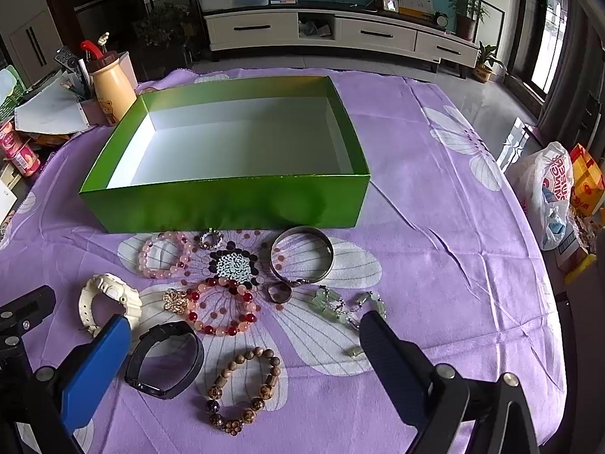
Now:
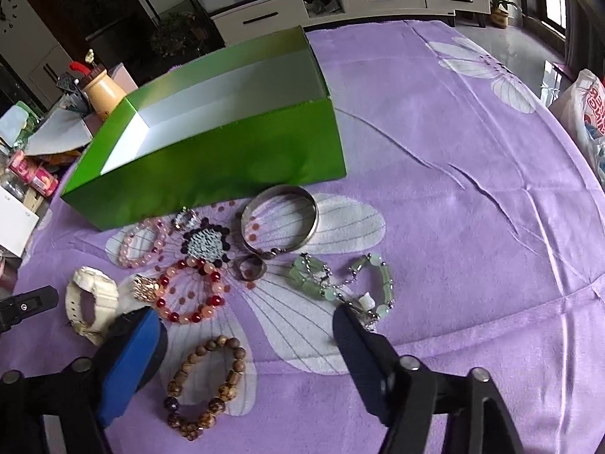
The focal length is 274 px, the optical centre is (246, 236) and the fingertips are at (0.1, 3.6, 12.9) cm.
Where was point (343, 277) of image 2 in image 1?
[351, 307]
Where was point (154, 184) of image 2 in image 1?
[175, 200]
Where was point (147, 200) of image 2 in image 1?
[167, 213]
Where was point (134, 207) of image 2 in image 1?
[150, 216]
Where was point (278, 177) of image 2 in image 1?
[299, 218]
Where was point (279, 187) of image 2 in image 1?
[301, 227]
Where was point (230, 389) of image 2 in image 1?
[270, 390]
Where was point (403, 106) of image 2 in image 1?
[398, 170]
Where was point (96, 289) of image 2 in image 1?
[126, 299]
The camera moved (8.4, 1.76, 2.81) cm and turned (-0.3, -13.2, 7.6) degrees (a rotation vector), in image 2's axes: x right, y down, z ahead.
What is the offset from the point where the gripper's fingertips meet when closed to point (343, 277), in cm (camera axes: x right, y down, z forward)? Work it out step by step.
In image 1: (351, 307)
Lens distortion: too large to triangulate
Depth ≈ 16.2 cm
Right of the camera ≈ 6.0 cm
Down from the camera ≈ 2.6 cm
Offset = (right, down, depth) - fingertips = (6.0, 2.6, 16.2) - (0.1, 3.6, 12.9) = (5.9, -1.0, 3.3) cm
Between the fingers? no
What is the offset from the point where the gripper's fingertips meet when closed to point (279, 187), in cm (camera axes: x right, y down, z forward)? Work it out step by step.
In image 1: (301, 227)
Lens distortion: small
With the camera's turn undone = (301, 227) rotated by (0.3, 13.2, -7.6) degrees = (369, 213)
Parallax in x = 369 - 279 = 90 px
Pixels from centre = 369 - 246 = 123 px
Depth = (focal length · move right - pixels from centre · move ahead) / parallax = (274 · 8.4 - 123 · 2.81) / 90 = (2301.6 - 345.63) / 90 = 1955.97 / 90 = 21.7 cm
Right of the camera = (x - centre x) · depth / focal length = (279 - 246) · 21.7 / 274 = 2.6 cm
Down from the camera = (y - centre y) · depth / focal length = (187 - 236) · 21.7 / 274 = -3.9 cm
Offset = (right, down, depth) - fingertips = (2.6, -3.9, 21.7) - (0.1, 3.6, 12.9) = (2.5, -7.5, 8.8) cm
Between the fingers? no
